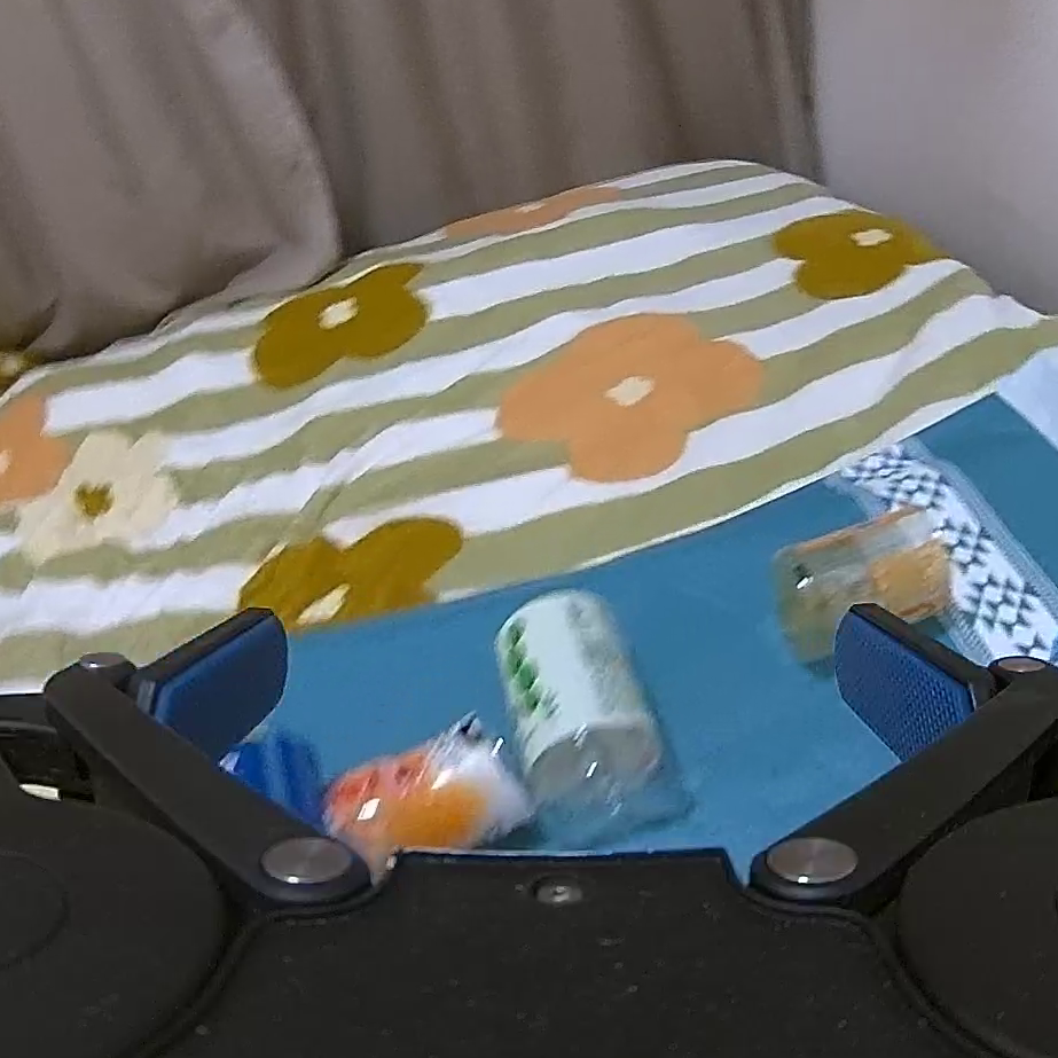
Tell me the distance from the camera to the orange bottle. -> approximately 34.0 cm
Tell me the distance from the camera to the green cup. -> approximately 36.2 cm
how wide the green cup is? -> approximately 6.4 cm
